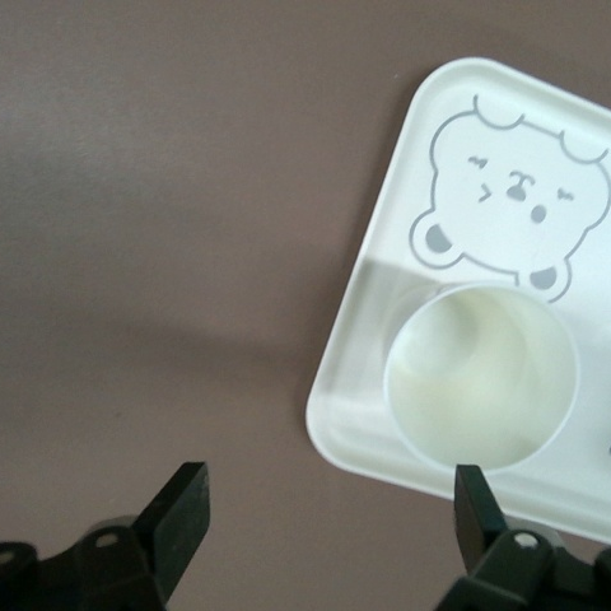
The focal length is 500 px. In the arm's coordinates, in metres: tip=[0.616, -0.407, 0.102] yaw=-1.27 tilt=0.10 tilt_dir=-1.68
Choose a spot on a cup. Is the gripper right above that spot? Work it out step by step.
Cup: pixel (480, 376)
Spot straight below the gripper: (324, 404)
Error right in the picture: about 0.086 m
Error up in the picture: about 0.011 m
Picture right, in the arm's axes = (cos(yaw), sin(yaw)) = (cos(-1.27), sin(-1.27)) = (0.296, -0.955)
Picture up, in the arm's axes = (-sin(yaw), cos(yaw)) = (0.955, 0.296)
Move = error right * picture right + error up * picture up = 0.086 * (0.296, -0.955) + 0.011 * (0.955, 0.296) = (0.036, -0.079) m
New position = tip + move = (0.616, -0.407) + (0.036, -0.079) = (0.652, -0.486) m
Distance to move = sqrt(0.036^2 + (-0.079)^2) = 0.087 m
Lined up (within 0.02 m)? 0.087 >= 0.02, so no
